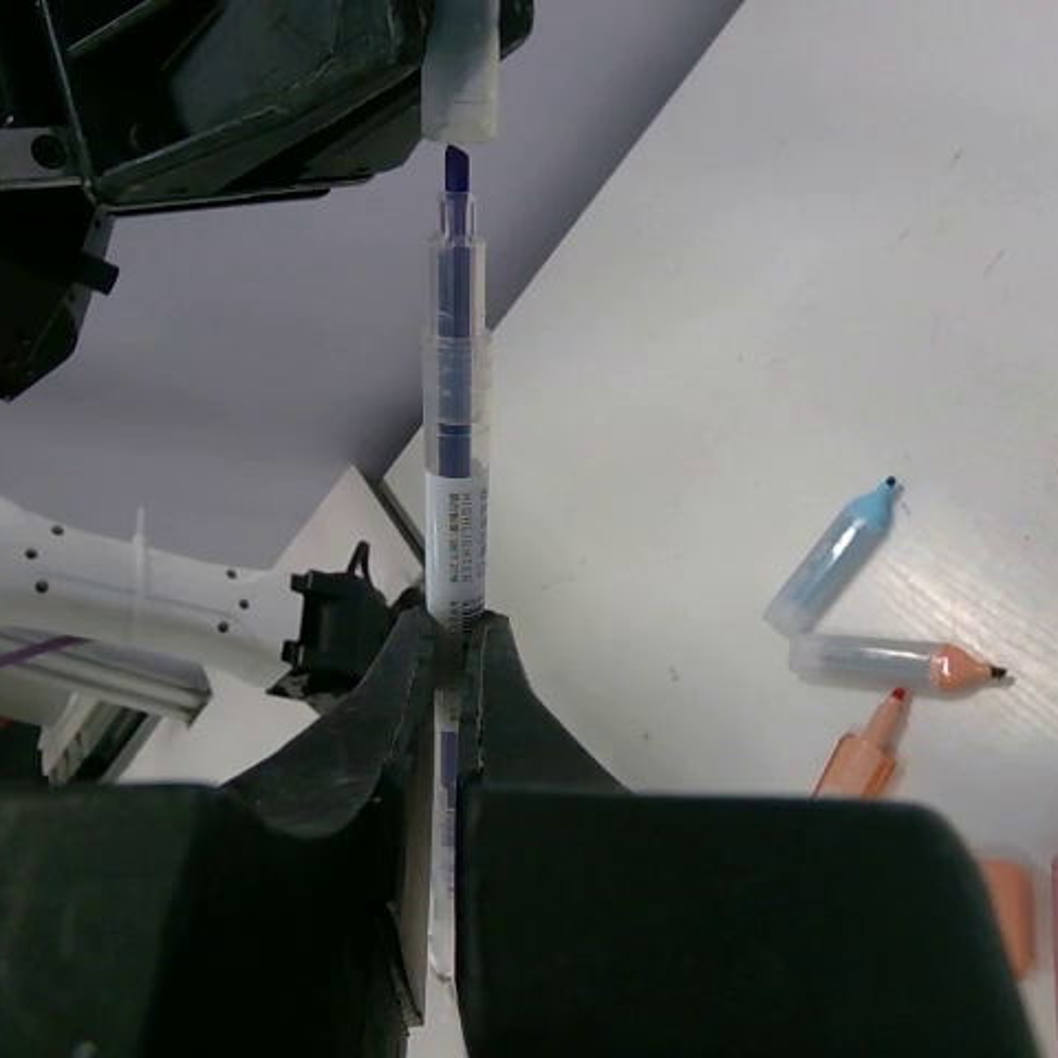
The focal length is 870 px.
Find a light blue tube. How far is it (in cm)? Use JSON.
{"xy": [851, 538], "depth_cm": 46.7}
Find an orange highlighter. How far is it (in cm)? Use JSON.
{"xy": [860, 765], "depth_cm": 41.4}
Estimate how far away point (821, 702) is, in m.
0.45
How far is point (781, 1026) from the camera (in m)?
0.03
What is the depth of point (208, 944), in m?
0.04
